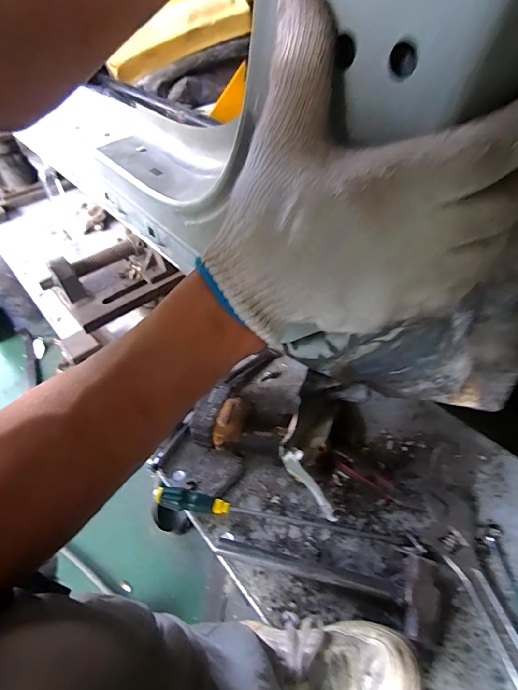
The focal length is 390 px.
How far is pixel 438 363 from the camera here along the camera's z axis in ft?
1.107

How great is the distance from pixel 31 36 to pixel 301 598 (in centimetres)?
67.7

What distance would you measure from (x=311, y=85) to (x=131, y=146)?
40.5cm

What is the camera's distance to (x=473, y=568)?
557mm

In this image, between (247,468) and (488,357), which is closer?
(488,357)

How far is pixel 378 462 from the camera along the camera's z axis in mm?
689

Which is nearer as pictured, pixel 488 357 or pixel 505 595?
pixel 488 357

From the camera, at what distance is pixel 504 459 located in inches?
27.27

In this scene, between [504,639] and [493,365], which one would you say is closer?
[493,365]

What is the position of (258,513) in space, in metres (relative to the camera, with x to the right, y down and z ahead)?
(-0.001, 0.286, 0.630)

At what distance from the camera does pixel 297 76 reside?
0.176m

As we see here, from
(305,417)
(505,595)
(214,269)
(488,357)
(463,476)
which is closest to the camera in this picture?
(214,269)

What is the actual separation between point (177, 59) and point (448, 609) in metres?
1.057

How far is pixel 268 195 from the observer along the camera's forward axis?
18.3 cm

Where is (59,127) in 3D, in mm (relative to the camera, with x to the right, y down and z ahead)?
(-341, -367, 675)

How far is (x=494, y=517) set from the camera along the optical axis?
0.626 metres

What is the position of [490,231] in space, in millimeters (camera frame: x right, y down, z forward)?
(102, -49, 179)

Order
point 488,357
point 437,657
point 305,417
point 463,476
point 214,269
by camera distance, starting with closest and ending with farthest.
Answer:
point 214,269
point 488,357
point 305,417
point 437,657
point 463,476

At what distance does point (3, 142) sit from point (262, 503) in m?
1.669

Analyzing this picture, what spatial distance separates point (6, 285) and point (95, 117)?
185.9 cm

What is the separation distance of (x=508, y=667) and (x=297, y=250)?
632 millimetres

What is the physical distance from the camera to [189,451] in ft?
2.369

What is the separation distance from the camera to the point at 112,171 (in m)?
0.502
